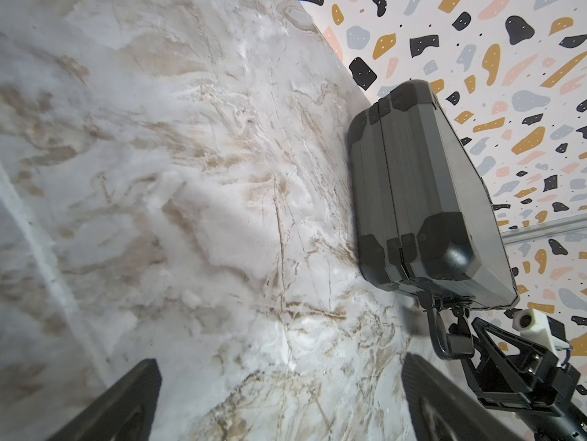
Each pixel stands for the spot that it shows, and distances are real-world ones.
Euclidean pixel <478, 20>–pixel <486, 378> ... 47.2cm
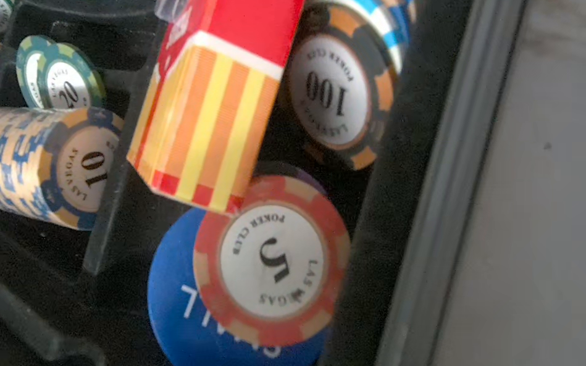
Euclidean pixel <271, 84>–pixel <288, 281> ... 4.5cm
